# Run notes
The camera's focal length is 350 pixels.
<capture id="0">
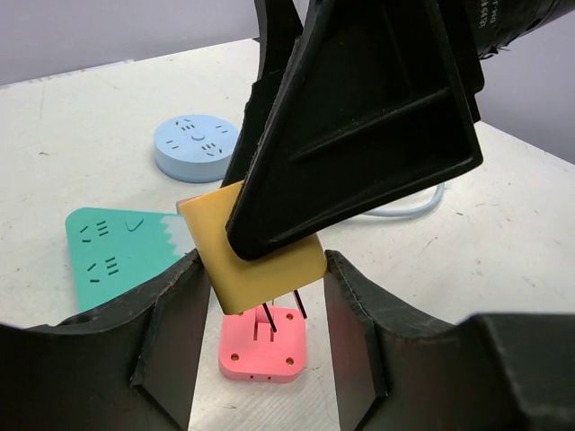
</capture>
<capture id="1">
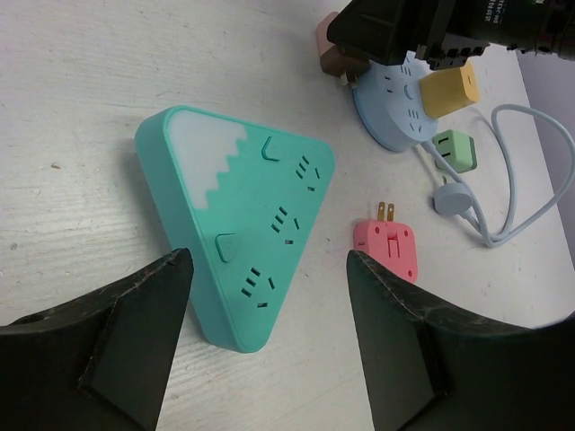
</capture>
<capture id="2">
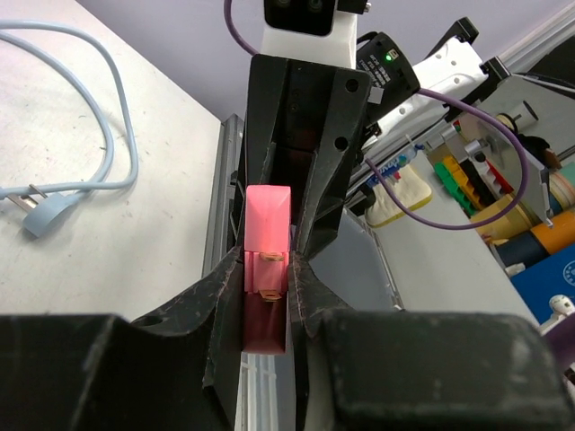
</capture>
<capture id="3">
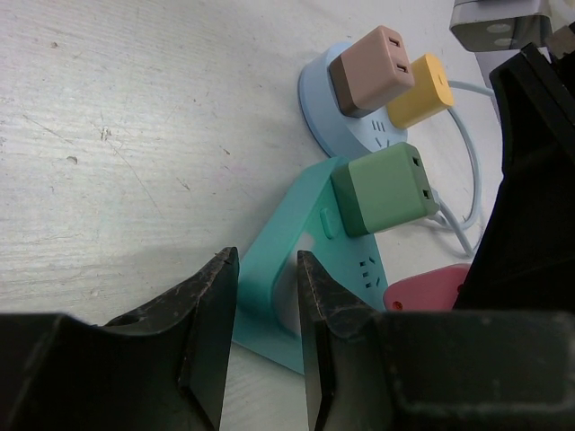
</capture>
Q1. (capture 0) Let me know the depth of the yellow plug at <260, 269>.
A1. about 120mm

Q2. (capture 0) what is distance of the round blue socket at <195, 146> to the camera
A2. about 397mm

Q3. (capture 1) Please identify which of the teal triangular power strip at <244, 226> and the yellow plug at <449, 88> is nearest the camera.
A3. the teal triangular power strip

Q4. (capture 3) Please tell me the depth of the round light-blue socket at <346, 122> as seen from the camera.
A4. about 242mm

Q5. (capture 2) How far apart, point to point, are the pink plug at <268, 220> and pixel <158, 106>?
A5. about 479mm

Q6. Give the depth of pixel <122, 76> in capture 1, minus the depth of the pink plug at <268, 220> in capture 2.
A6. 79mm

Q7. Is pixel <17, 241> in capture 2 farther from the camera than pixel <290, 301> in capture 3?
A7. yes

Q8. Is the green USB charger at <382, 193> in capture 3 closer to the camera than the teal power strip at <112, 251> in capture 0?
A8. yes

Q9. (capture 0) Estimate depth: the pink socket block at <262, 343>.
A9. about 261mm

